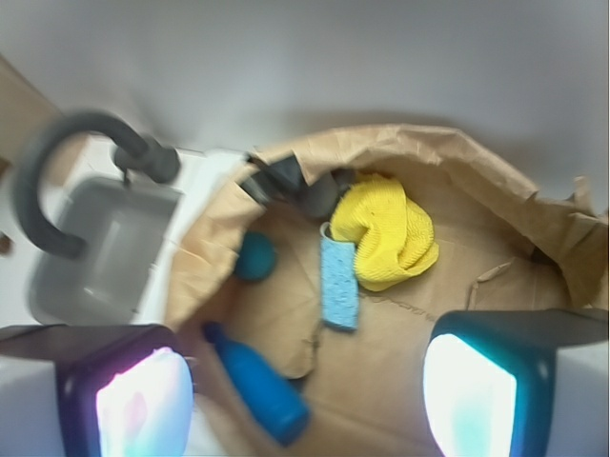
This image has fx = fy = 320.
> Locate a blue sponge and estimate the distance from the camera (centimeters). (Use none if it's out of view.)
column 340, row 282, 24cm
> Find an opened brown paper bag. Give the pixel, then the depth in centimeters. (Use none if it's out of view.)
column 496, row 182, 18cm
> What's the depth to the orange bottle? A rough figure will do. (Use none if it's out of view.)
none
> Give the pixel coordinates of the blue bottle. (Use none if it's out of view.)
column 258, row 386
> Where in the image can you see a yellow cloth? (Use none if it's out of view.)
column 386, row 229
